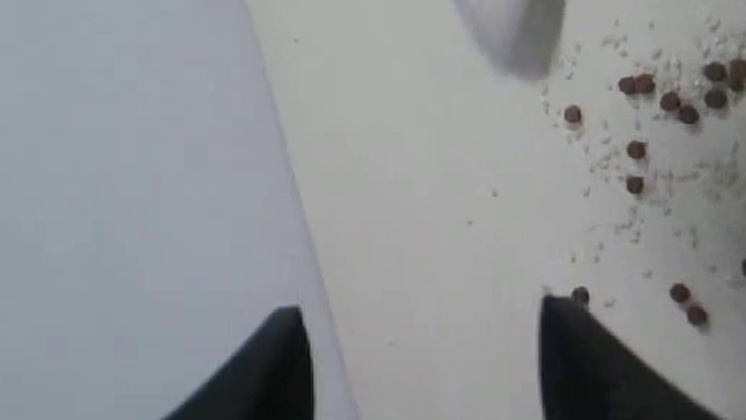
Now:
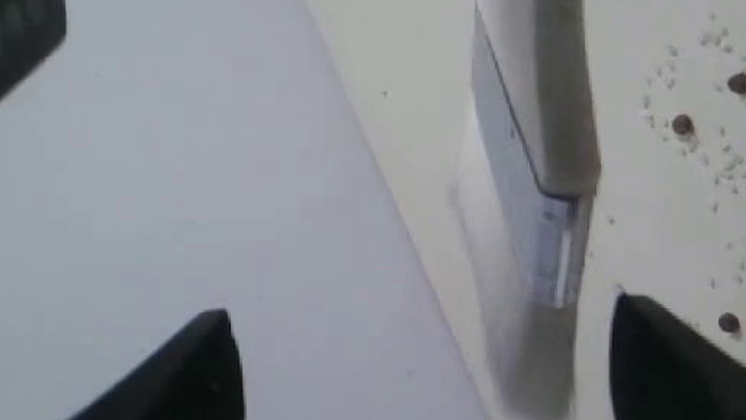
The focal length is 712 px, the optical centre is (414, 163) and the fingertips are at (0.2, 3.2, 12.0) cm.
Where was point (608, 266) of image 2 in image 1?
[484, 236]
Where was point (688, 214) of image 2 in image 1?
[562, 196]
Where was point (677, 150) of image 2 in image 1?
[564, 136]
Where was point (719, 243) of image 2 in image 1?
[584, 224]
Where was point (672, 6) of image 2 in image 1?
[584, 6]
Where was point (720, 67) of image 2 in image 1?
[614, 68]
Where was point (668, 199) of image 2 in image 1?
[548, 180]
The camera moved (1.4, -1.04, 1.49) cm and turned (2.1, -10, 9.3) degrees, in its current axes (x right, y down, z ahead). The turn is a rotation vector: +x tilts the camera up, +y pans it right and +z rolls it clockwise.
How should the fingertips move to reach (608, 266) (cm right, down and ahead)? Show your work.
Same point in image 1: (484, 236)
Lens distortion: small
Corrected for the turn = (484, 236) rotated by (-2.1, 10, -9.3) degrees = (627, 242)
Disparity in y = 242 − 266 = -24 px
Pixels from centre = 242 − 163 = 79 px
Depth = (focal length × move down − pixels from centre × move ahead) ÷ disparity = (712 × (-1.04) − 79 × 1.49) ÷ (-24) = (-740.48 − 117.71) ÷ (-24) = -858.19 ÷ (-24) = 35.8 cm
Right of the camera = (x − centre x) × depth ÷ focal length = (608 − 414) × 35.8 ÷ 712 = 9.8 cm
Down from the camera = (y − centre y) × depth ÷ focal length = (266 − 163) × 35.8 ÷ 712 = 5.2 cm
From the fingertips = (right, down, depth) − fingertips = (9.8, 5.2, 35.8) − (0.2, 3.2, 12.0) = (9.6, 2.0, 23.8) cm
If I closed now, would that point be between the fingertips? no
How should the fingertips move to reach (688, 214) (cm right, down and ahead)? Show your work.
Same point in image 1: (562, 196)
Lens distortion: small
Corrected for the turn = (562, 196) rotated by (-2.1, 10, -9.3) degrees = (704, 188)
Disparity in y = 188 − 214 = -26 px
Pixels from centre = 188 − 163 = 25 px
Depth = (focal length × move down − pixels from centre × move ahead) ÷ disparity = (712 × (-1.04) − 25 × 1.49) ÷ (-26) = (-740.48 − 37.25) ÷ (-26) = -777.73 ÷ (-26) = 29.9 cm
Right of the camera = (x − centre x) × depth ÷ focal length = (688 − 414) × 29.9 ÷ 712 = 11.5 cm
Down from the camera = (y − centre y) × depth ÷ focal length = (214 − 163) × 29.9 ÷ 712 = 2.1 cm
From the fingertips = (right, down, depth) − fingertips = (11.5, 2.1, 29.9) − (0.2, 3.2, 12.0) = (11.3, -1.1, 17.9) cm
If I closed now, would that point be between the fingertips? no
